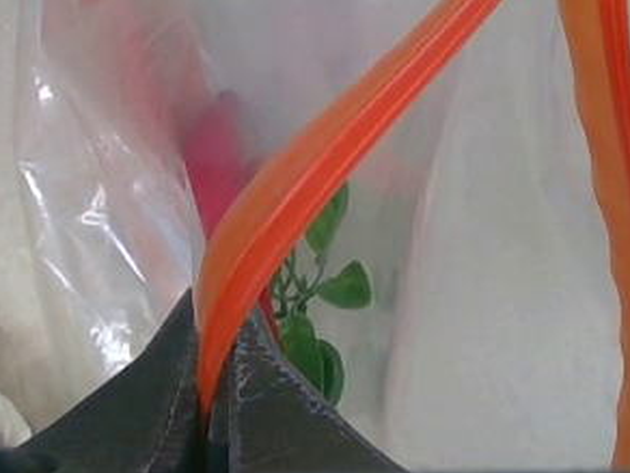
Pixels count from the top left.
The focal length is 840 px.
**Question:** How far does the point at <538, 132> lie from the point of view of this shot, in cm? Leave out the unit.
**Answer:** 34.3

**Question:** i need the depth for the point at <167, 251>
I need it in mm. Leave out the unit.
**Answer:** 332

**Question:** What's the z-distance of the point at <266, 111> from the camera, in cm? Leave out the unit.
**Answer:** 33.4

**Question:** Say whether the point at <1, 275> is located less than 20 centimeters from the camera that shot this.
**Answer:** Nope

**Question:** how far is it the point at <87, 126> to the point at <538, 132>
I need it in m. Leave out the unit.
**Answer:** 0.182

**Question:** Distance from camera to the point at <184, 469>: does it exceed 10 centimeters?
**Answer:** Nope

